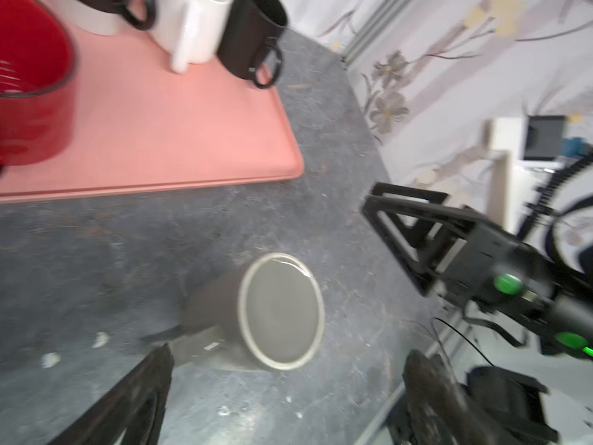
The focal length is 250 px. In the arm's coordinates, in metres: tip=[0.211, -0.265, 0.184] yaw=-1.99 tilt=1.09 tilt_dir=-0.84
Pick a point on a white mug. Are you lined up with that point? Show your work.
White mug: at (188, 30)
Spot straight below the gripper: (158, 360)
Offset right in the picture ≈ -0.051 m (measured parallel to the ground, though from here the point appears right of the landing spot)
Offset up in the picture ≈ 0.302 m
Picture right, in the arm's axes = (cos(yaw), sin(yaw)) = (cos(-1.99), sin(-1.99)) = (-0.407, -0.913)
Picture up, in the arm's axes = (-sin(yaw), cos(yaw)) = (0.913, -0.407)
Move = offset right × picture right + offset up × picture up = -0.051 × (-0.407, -0.913) + 0.302 × (0.913, -0.407) = (0.296, -0.076) m
Goal = tip + move = (0.211, -0.265) + (0.296, -0.076) = (0.507, -0.341) m
Length of the move = √(0.296² + (-0.076)²) = 0.306 m
Lined up (within 0.02 m)? 0.306 ≥ 0.02, so no
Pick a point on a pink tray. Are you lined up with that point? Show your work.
Pink tray: at (170, 131)
Spot straight below the gripper: (158, 360)
Offset right in the picture ≈ -0.035 m (measured parallel to the ground, though from here the point appears right of the landing spot)
Offset up in the picture ≈ 0.224 m
Picture right, in the arm's axes = (cos(yaw), sin(yaw)) = (cos(-1.99), sin(-1.99)) = (-0.407, -0.913)
Picture up, in the arm's axes = (-sin(yaw), cos(yaw)) = (0.913, -0.407)
Move = offset right × picture right + offset up × picture up = -0.035 × (-0.407, -0.913) + 0.224 × (0.913, -0.407) = (0.219, -0.059) m
Goal = tip + move = (0.211, -0.265) + (0.219, -0.059) = (0.430, -0.324) m
Length of the move = √(0.219² + (-0.059)²) = 0.227 m
Lined up (within 0.02 m)? 0.227 ≥ 0.02, so no
